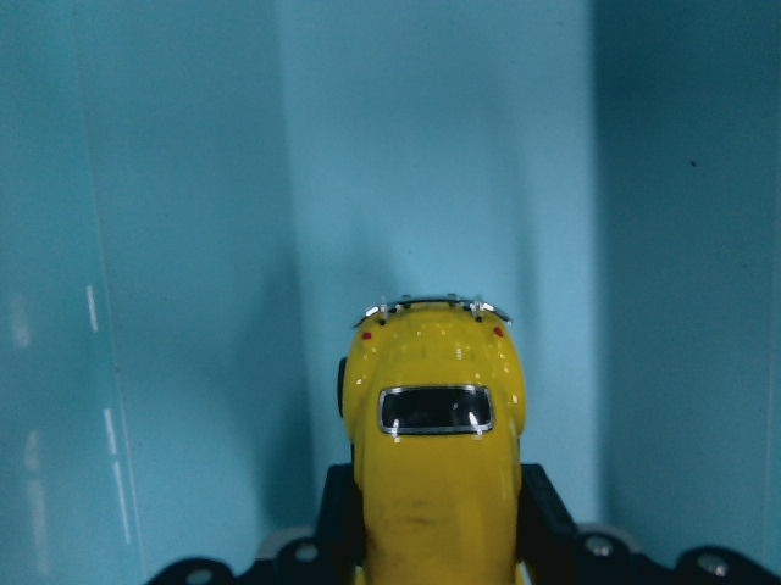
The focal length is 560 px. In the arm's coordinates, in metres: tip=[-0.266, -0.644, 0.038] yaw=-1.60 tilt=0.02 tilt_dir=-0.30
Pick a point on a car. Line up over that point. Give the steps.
Car: at (432, 390)
Going straight down, the gripper lands at: (436, 500)
Offset right in the picture ≈ -0.002 m
Offset up in the picture ≈ 0.038 m
Picture right, in the arm's axes = (cos(yaw), sin(yaw)) = (cos(-1.60), sin(-1.60)) = (-0.029, -1.000)
Picture up, in the arm's axes = (-sin(yaw), cos(yaw)) = (1.000, -0.029)
Move = offset right · picture right + offset up · picture up = -0.002 · (-0.029, -1.000) + 0.038 · (1.000, -0.029) = (0.038, 0.001) m
Target = tip + move = (-0.266, -0.644) + (0.038, 0.001) = (-0.228, -0.643) m
Distance to move = √(0.038² + 0.001²) = 0.038 m
Lined up already (within 0.02 m)? 0.038 ≥ 0.02, so no
